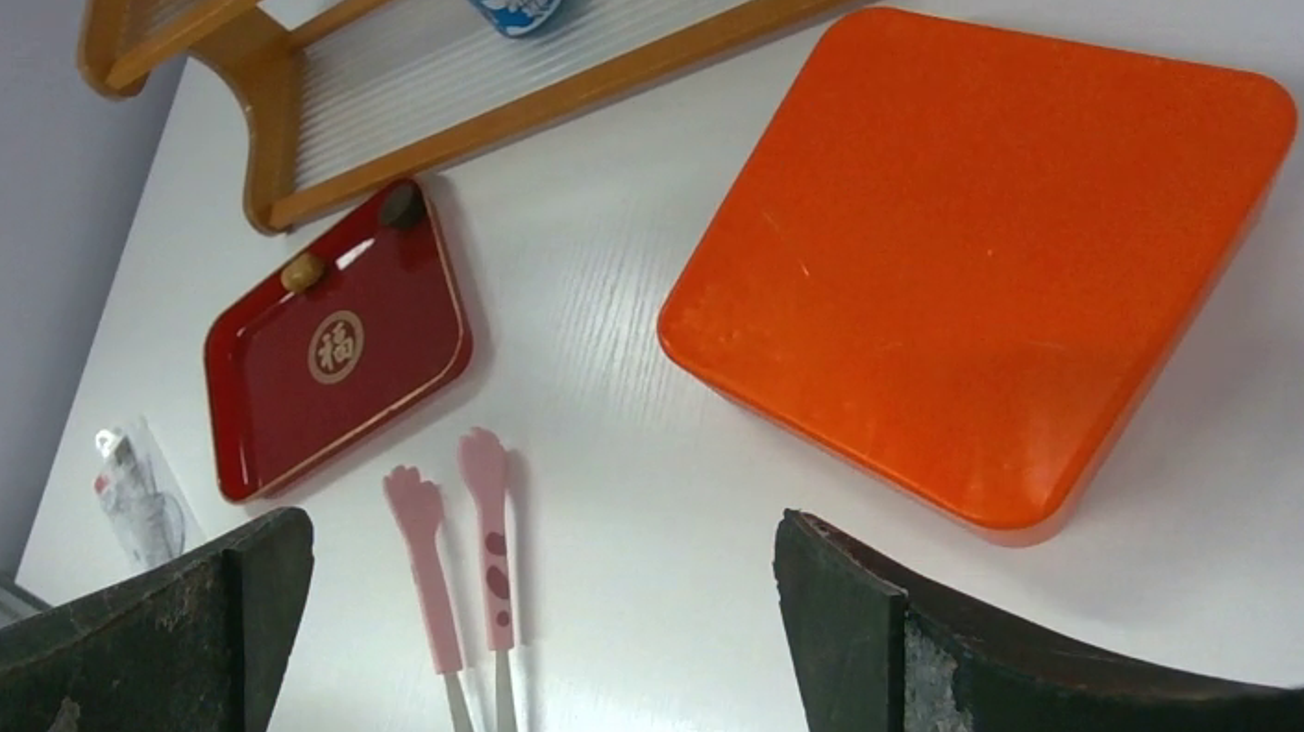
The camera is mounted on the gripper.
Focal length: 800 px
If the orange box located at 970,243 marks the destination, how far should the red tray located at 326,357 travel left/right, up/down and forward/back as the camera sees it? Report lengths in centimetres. 33.6 cm right / 2.3 cm up / 27.5 cm back
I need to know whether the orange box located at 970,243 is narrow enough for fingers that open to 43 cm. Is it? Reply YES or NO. YES
